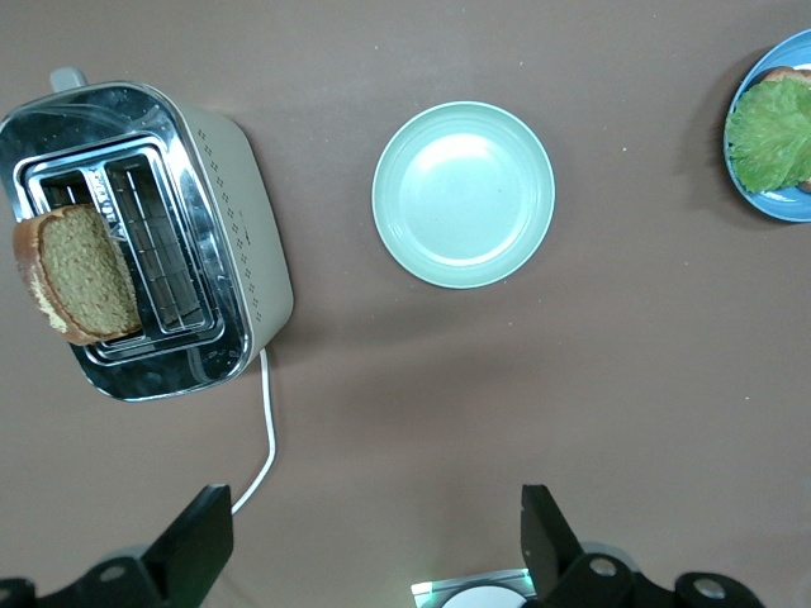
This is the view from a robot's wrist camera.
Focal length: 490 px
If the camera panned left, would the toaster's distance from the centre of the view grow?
no
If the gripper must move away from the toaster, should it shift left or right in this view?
right
